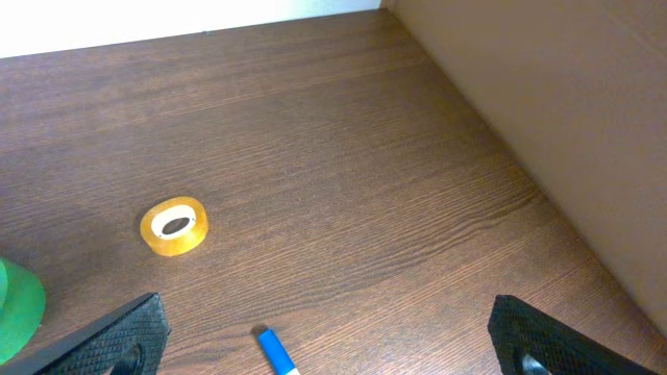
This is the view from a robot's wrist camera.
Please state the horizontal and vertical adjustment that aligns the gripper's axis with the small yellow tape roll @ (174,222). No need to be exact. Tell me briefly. Go 157 mm to the left and 101 mm down.
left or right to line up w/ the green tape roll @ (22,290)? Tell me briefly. Confirmed: left.
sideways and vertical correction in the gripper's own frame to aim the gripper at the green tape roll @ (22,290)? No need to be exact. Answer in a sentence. Move the gripper 239 mm to the left and 109 mm down.
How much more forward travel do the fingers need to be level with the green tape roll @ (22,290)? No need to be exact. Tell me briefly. Roughly 129 mm ahead of the tips.
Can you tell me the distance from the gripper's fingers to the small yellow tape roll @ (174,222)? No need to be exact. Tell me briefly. It's 286 mm.
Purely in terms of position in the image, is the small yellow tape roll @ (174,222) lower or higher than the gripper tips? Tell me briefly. The small yellow tape roll @ (174,222) is higher in the image.
